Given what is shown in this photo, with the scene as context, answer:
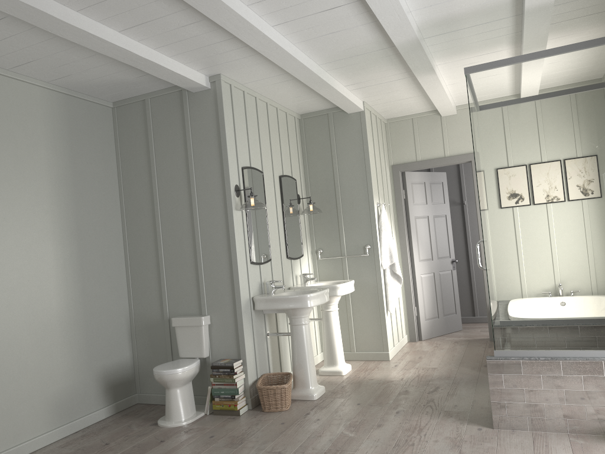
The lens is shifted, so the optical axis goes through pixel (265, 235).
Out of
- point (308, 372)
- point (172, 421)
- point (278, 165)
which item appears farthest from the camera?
point (278, 165)

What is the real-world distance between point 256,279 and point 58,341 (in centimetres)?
167

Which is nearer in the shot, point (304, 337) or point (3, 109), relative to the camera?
point (3, 109)

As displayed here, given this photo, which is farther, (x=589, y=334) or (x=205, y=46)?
(x=205, y=46)

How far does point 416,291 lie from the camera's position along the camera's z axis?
6.45m

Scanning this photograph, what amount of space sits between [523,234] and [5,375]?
3.58 meters

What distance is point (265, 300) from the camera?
438 cm

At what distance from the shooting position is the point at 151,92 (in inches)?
183

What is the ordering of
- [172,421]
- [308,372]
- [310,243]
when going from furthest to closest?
[310,243] > [308,372] > [172,421]

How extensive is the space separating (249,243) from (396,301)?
8.10 feet

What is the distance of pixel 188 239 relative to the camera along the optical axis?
14.8ft

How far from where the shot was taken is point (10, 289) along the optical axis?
3.71 metres

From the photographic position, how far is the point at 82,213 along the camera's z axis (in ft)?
14.4

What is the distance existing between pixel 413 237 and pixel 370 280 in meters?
1.20

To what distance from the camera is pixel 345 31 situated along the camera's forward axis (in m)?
3.72

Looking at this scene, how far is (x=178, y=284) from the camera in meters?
4.57

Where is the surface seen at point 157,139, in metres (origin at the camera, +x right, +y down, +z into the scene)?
(-0.96, -0.85, 4.65)

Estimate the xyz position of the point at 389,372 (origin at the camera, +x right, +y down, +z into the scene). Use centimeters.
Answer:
(119, 133, 504)

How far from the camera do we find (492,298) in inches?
134

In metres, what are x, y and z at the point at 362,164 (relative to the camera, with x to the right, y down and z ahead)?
(1.04, -0.77, 5.65)

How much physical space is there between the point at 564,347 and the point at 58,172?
12.6ft

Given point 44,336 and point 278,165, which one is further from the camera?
point 278,165

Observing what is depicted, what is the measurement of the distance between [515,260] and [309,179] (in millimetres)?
2904
